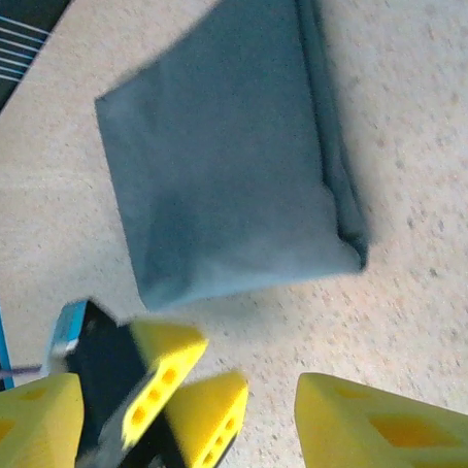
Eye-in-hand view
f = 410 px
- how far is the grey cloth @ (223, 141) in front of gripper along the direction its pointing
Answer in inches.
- Around 9.1 in to go.
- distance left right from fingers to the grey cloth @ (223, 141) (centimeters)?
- Just about 2.8 cm to the right.
